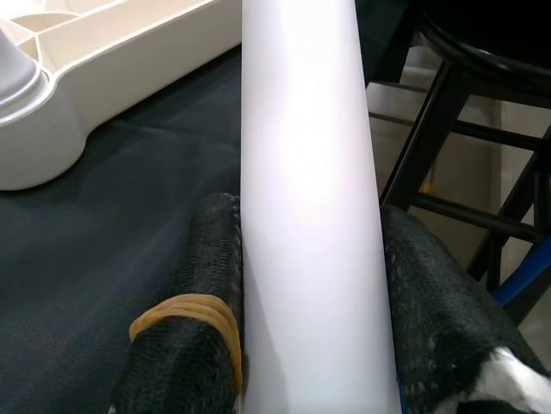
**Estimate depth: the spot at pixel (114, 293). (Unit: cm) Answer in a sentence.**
The distance from the camera to the spot at pixel (114, 293) comes out to 13.9 cm.

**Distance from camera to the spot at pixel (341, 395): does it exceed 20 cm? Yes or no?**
no

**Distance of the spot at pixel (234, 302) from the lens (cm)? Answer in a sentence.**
Measured from the camera, the spot at pixel (234, 302) is 6.6 cm away.

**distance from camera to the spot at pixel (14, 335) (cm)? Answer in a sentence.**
The estimated depth of the spot at pixel (14, 335) from the camera is 12.8 cm.

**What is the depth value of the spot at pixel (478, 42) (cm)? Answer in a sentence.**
The depth of the spot at pixel (478, 42) is 31.7 cm.

